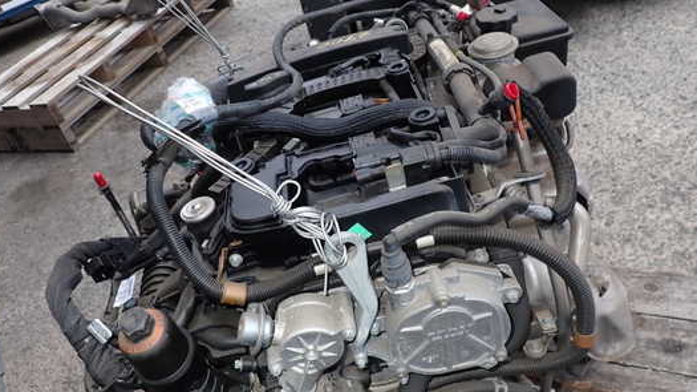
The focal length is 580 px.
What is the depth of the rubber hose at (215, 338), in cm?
58.8
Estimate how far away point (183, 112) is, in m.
0.660
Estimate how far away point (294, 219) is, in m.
0.576
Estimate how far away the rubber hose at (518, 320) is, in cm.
62.5
